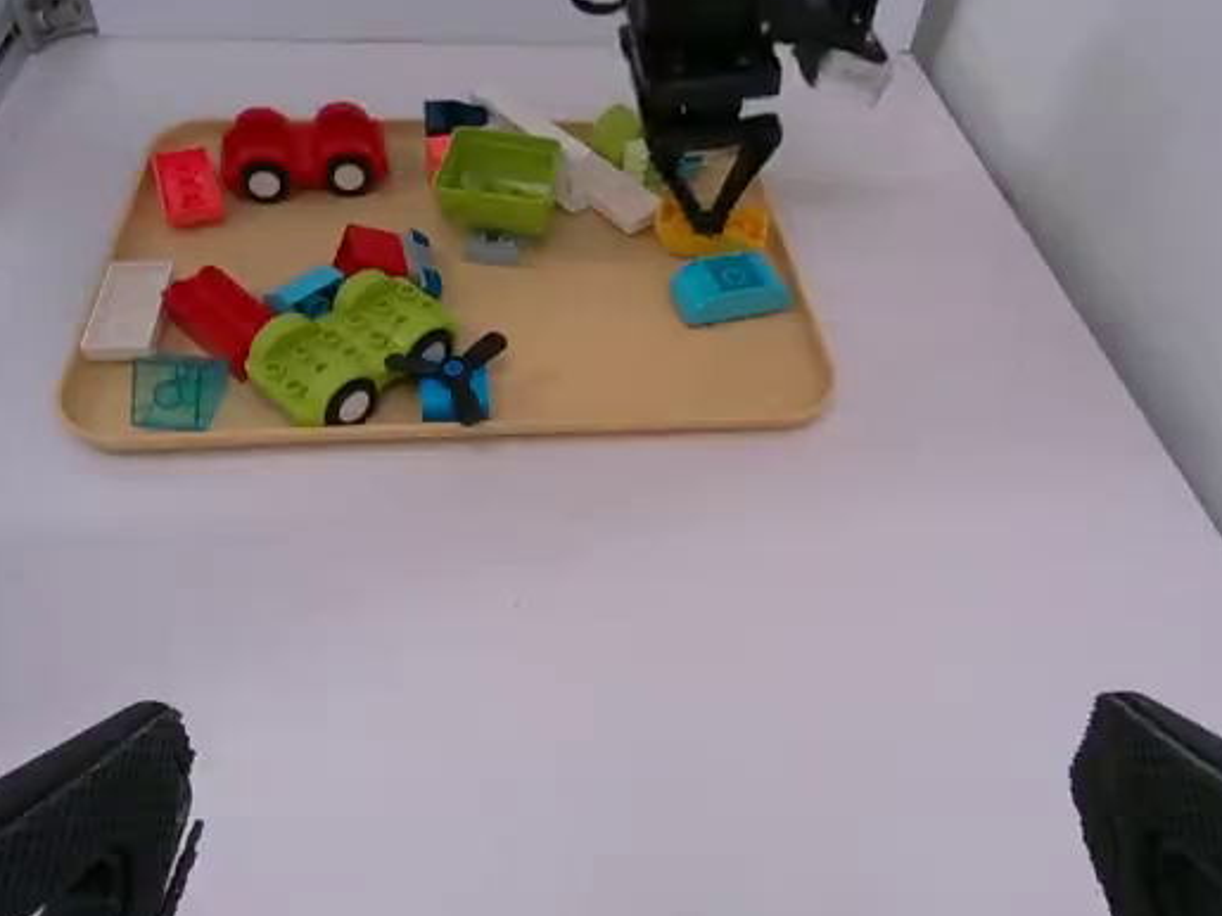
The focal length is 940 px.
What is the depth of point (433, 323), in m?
0.459
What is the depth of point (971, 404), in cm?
50.4
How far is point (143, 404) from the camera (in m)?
0.431
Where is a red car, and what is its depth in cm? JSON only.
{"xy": [276, 155], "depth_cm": 53.8}
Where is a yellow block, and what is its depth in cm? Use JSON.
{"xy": [743, 233], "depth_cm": 54.4}
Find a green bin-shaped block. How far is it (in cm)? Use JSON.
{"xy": [497, 183], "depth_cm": 54.4}
